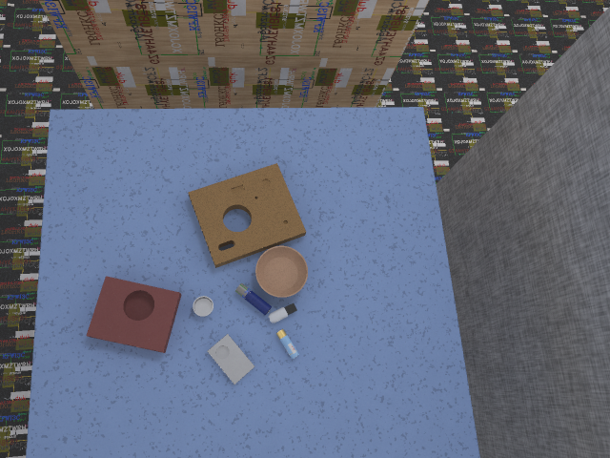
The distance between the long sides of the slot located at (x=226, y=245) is 1.2 centimetres.
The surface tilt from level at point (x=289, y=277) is 0°.
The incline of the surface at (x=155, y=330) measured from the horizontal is 0°.
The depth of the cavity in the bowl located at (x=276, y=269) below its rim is 1.8 centimetres.
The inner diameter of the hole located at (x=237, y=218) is 5.0 centimetres.
